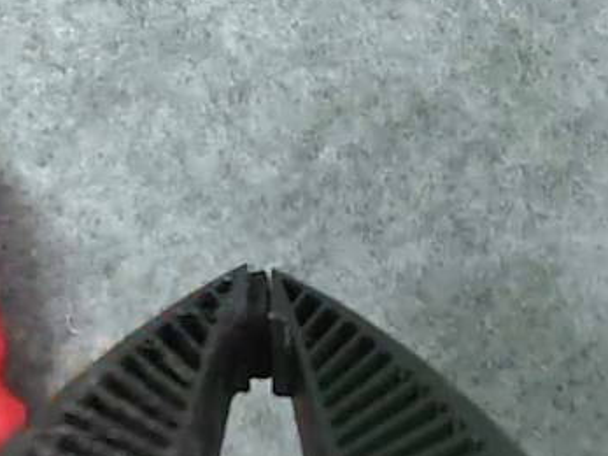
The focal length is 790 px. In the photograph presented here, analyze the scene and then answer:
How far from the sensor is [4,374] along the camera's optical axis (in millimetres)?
161

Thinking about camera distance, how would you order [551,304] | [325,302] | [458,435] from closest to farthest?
1. [458,435]
2. [325,302]
3. [551,304]

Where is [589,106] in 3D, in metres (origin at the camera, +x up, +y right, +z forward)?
(0.025, 0.060, 0.165)

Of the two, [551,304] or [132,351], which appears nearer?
[132,351]

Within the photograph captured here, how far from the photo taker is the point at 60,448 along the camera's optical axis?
0.092 meters

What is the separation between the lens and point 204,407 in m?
0.107

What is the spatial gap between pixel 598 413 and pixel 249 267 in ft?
0.247

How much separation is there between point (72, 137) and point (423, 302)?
0.080 metres

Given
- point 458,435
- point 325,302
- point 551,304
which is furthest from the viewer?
point 551,304

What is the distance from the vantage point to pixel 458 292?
0.530 feet

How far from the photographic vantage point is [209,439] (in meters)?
0.108

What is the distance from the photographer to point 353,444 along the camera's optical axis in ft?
0.314

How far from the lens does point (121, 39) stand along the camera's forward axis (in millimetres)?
168

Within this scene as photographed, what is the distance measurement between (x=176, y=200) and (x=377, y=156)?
1.68 inches

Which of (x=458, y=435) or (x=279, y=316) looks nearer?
(x=458, y=435)

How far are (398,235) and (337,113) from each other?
2.9 centimetres

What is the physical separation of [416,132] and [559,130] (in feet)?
0.098

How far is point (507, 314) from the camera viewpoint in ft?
0.529

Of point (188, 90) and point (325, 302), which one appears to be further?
point (188, 90)

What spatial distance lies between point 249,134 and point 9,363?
0.218 ft

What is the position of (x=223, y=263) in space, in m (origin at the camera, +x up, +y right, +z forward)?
(-0.007, -0.016, 0.163)

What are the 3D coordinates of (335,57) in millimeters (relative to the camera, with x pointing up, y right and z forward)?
(36, 7, 167)

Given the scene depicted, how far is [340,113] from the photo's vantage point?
0.165 meters
